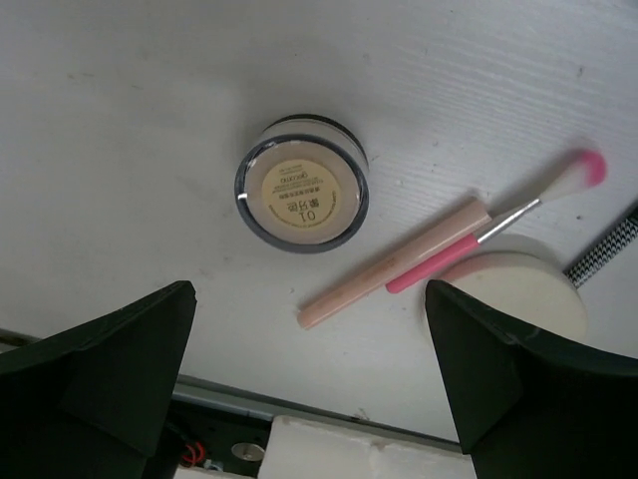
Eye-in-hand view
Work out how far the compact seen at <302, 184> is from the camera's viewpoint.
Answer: approximately 176 millimetres
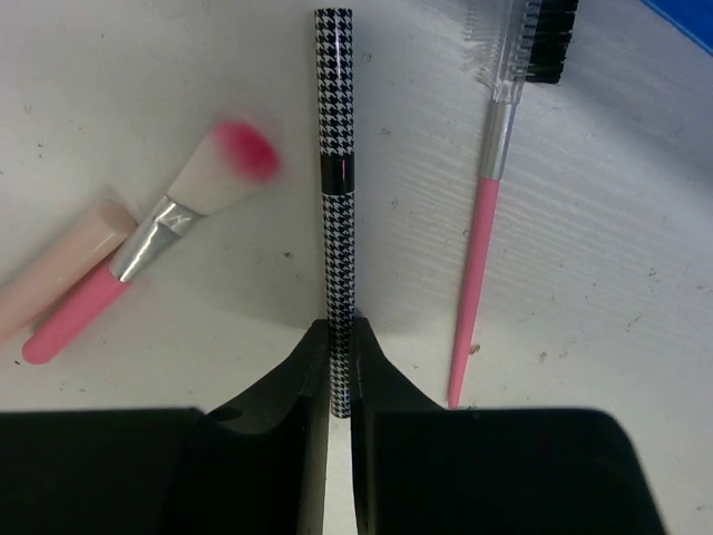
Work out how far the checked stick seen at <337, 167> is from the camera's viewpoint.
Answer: approximately 121 millimetres
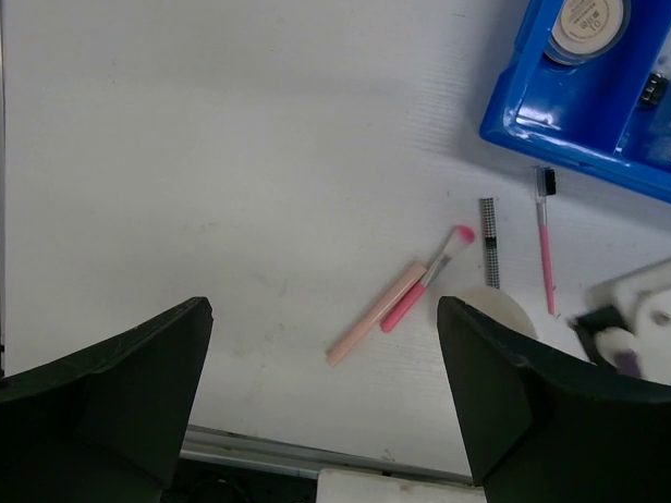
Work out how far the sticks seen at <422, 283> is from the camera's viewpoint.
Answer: approximately 390 millimetres
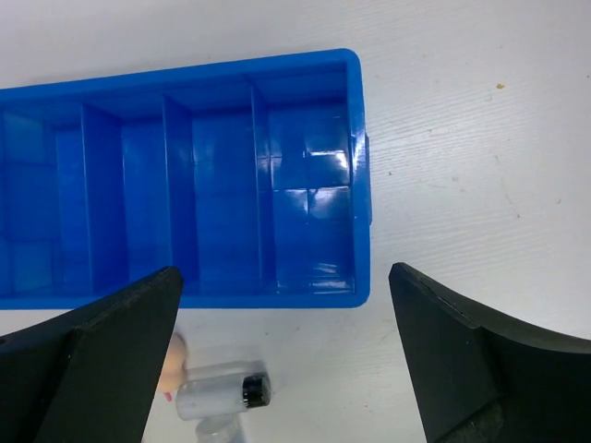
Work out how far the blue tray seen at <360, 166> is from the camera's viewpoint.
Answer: approximately 274 millimetres
